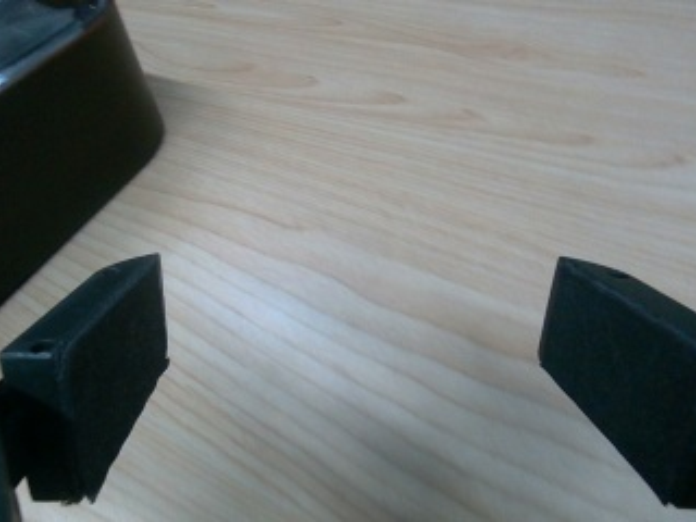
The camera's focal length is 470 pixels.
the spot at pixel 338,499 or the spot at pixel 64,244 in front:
spot at pixel 338,499
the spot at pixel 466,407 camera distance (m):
0.139
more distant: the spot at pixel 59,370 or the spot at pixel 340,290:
spot at pixel 340,290
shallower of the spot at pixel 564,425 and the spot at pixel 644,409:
spot at pixel 644,409
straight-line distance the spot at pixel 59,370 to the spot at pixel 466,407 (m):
0.111
